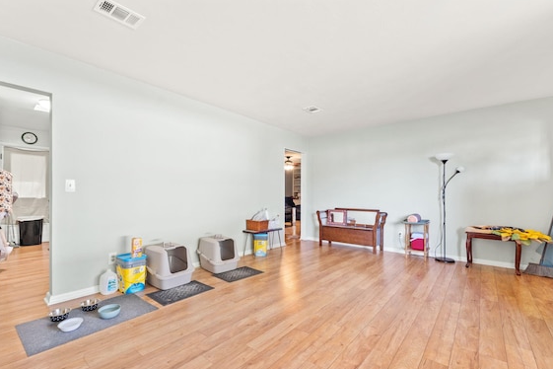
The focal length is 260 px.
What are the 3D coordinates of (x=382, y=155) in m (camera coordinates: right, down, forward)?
(2.05, -0.55, 5.28)

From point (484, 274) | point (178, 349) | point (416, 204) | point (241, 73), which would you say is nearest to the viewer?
point (178, 349)

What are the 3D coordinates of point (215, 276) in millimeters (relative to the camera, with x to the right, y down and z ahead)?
(-798, 1195, 3324)

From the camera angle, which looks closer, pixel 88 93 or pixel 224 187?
pixel 88 93

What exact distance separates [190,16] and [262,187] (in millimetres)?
3326

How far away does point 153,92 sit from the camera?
330 cm

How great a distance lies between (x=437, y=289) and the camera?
307 cm

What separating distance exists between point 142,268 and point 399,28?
11.0 feet

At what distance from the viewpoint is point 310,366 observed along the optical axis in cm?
163

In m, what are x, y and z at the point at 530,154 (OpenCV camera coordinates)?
(3.65, -0.42, 4.03)

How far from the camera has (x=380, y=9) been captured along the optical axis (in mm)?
2014

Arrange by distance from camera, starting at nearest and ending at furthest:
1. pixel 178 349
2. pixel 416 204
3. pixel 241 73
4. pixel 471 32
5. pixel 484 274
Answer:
1. pixel 178 349
2. pixel 471 32
3. pixel 241 73
4. pixel 484 274
5. pixel 416 204

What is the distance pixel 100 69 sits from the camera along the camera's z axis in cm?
281

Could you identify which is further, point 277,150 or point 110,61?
point 277,150

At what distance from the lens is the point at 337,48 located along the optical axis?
2.54m

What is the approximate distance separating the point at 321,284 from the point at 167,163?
2505 millimetres

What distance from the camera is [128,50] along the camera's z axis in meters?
2.48

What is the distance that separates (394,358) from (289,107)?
3.44 metres

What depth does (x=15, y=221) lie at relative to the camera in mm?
4985

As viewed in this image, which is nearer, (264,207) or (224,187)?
(224,187)

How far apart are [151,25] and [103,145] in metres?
1.44

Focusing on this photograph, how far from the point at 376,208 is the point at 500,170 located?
1934mm

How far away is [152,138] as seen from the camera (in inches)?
129
